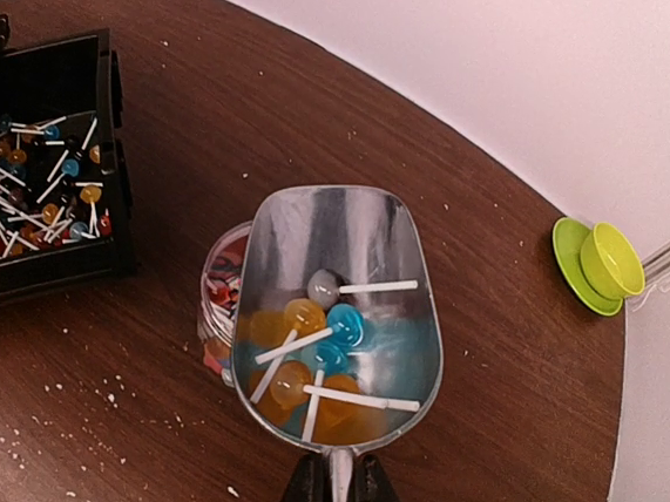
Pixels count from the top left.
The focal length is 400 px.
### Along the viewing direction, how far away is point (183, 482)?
Depth: 22 centimetres.

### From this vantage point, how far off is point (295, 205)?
I'd say 14 centimetres.

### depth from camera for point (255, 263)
Roughly 12 centimetres from the viewpoint.

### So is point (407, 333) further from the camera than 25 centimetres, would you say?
no

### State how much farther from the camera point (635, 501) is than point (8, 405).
By about 11 centimetres.

